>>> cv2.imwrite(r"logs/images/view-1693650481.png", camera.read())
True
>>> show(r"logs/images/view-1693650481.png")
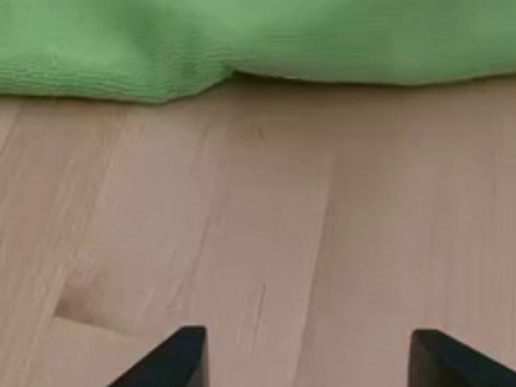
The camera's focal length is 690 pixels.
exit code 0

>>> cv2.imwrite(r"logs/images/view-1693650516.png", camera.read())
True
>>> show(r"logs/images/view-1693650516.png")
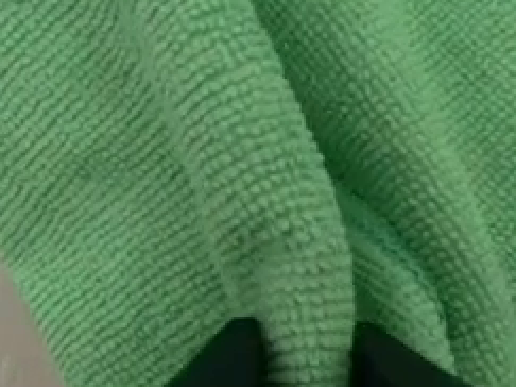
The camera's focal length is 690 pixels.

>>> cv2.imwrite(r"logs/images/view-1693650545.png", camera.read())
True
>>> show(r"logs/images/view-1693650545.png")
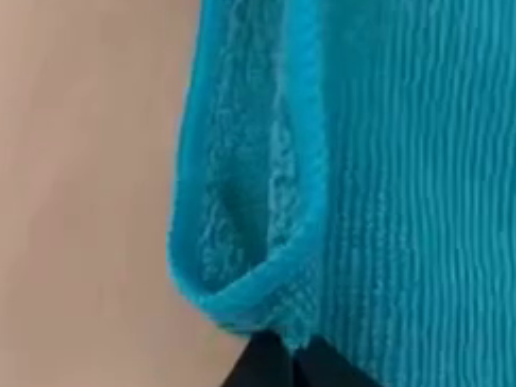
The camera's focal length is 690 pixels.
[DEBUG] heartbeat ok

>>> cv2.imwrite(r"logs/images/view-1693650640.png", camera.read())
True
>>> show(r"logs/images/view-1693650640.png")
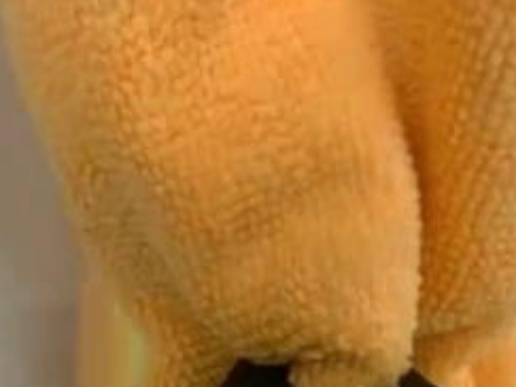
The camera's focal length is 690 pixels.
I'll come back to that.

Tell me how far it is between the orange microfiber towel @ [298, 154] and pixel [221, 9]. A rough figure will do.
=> 2 cm
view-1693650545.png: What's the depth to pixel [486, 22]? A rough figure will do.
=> 14 cm
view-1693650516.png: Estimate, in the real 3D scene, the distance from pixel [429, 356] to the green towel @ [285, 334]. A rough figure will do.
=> 2 cm
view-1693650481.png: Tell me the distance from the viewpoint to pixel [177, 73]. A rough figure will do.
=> 31 cm
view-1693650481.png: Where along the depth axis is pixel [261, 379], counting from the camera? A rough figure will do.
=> 24 cm
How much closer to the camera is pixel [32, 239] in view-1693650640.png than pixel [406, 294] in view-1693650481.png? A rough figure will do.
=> 7 cm
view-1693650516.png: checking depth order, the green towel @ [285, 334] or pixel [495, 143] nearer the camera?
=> the green towel @ [285, 334]
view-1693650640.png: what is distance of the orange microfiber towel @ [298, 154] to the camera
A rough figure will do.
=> 9 cm
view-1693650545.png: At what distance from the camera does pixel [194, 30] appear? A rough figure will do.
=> 14 cm
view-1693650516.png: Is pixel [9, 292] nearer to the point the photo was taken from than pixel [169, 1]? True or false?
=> false
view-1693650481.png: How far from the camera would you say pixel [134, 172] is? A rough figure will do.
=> 28 cm
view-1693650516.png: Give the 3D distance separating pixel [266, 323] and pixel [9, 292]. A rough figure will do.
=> 6 cm
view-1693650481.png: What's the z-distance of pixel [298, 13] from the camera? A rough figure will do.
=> 34 cm
